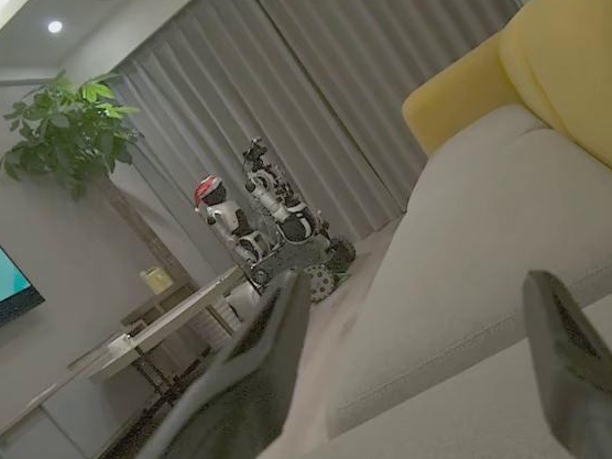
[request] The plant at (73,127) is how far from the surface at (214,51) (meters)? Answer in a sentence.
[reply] The Euclidean distance from the surface at (214,51) to the plant at (73,127) measures 1.09 meters.
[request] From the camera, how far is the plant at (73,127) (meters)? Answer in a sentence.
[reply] The plant at (73,127) lies at roughly 3.56 meters from the camera.
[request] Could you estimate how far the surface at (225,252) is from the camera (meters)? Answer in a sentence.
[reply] The surface at (225,252) has a depth from the camera of 4.45 meters.
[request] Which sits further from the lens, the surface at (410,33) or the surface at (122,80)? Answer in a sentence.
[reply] Given the surface at (122,80) and the surface at (410,33), the farther one from the lens is the surface at (122,80).
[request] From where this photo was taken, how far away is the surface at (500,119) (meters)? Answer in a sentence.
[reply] The depth of the surface at (500,119) is 2.25 meters.
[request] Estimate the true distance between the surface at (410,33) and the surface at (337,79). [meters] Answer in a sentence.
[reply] The straight-line distance between the surface at (410,33) and the surface at (337,79) is 0.59 meters.
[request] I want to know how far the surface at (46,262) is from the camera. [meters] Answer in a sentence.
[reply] The estimated depth of the surface at (46,262) from the camera is 3.33 meters.
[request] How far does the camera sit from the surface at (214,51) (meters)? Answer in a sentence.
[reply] Along the camera's viewing axis, the surface at (214,51) is 4.05 meters out.
